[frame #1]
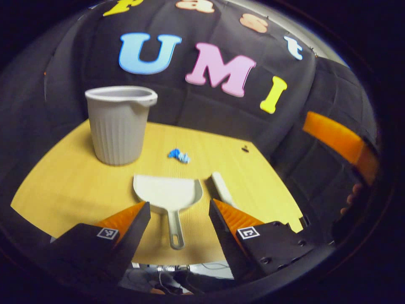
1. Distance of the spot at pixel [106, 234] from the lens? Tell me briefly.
56 millimeters, roughly.
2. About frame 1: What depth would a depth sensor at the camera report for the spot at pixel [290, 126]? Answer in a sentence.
The camera is 924 millimeters from the spot at pixel [290, 126].
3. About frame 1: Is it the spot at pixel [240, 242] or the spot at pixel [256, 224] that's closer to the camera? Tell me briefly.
The spot at pixel [240, 242].
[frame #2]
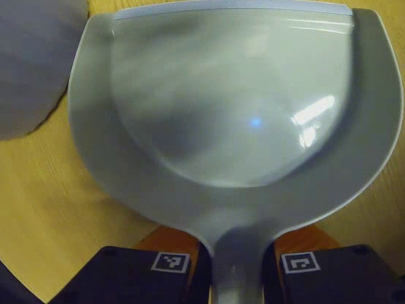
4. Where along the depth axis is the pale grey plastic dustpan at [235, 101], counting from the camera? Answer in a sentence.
It's 132 millimeters away.
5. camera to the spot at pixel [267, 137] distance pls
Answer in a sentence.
It's 133 millimeters away.
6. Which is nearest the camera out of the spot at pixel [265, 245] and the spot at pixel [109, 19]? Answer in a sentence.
That would be the spot at pixel [265, 245].
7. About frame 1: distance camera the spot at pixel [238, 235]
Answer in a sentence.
I'd say 76 millimeters.
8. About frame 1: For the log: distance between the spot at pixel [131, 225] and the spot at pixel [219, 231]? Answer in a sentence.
I get 80 millimeters.
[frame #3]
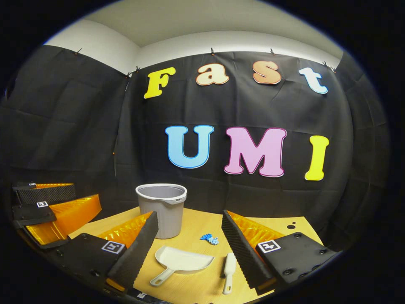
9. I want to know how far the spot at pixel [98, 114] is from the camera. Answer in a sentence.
It's roughly 1040 millimeters from the lens.
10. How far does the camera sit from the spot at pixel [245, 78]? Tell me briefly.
991 millimeters or so.
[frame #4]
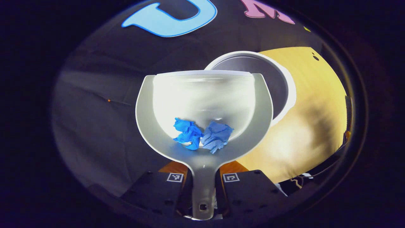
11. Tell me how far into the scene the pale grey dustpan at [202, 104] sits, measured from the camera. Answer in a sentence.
The pale grey dustpan at [202, 104] sits about 139 millimeters away.
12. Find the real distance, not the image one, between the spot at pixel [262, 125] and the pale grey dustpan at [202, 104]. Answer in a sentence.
They're about 88 millimeters apart.
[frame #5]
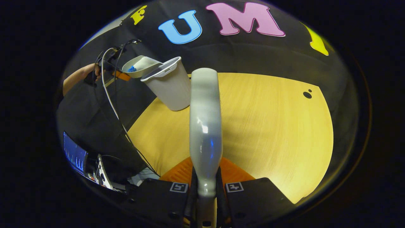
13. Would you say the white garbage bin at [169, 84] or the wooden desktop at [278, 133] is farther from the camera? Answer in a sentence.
My answer is the white garbage bin.
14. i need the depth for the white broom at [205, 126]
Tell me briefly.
88 millimeters or so.
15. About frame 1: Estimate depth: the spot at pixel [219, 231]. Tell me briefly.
107 millimeters from the camera.
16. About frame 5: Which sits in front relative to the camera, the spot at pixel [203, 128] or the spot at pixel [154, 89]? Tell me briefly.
The spot at pixel [203, 128], it seems.
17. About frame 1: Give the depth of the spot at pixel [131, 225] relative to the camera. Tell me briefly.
86 millimeters or so.
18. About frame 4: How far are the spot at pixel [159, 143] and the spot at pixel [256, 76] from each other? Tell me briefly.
Estimated: 172 millimeters.
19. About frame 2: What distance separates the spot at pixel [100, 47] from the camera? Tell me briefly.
127 millimeters or so.
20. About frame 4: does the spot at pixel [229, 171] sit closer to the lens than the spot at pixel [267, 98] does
Yes
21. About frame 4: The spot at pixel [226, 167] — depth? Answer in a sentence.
It's roughly 93 millimeters from the lens.
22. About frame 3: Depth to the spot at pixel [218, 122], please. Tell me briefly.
1042 millimeters from the camera.
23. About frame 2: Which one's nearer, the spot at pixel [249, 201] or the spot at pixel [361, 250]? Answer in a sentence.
The spot at pixel [361, 250] is nearer.
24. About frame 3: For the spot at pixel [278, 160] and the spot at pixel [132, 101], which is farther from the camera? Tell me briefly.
Looks like the spot at pixel [132, 101].
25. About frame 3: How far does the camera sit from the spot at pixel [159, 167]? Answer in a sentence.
It's 1189 millimeters away.
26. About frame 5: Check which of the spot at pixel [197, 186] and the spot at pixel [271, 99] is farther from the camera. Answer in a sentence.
The spot at pixel [271, 99] sits farther back.
